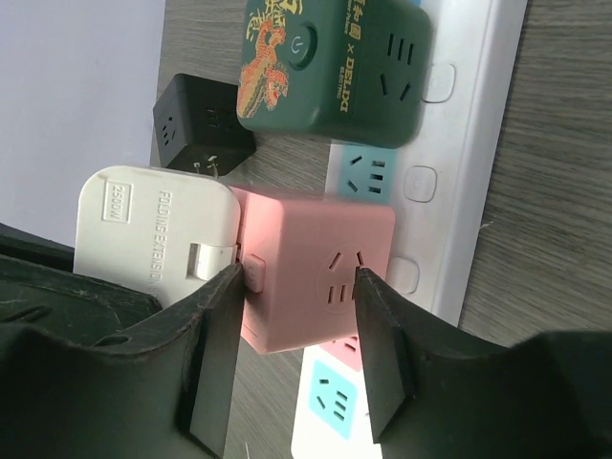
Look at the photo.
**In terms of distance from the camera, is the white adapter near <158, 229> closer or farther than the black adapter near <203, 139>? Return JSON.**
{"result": "closer"}

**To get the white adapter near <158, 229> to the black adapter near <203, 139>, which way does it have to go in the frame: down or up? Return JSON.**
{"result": "up"}

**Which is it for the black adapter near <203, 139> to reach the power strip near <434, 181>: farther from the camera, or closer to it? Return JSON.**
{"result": "closer"}

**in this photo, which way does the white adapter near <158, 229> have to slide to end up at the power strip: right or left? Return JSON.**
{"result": "right"}

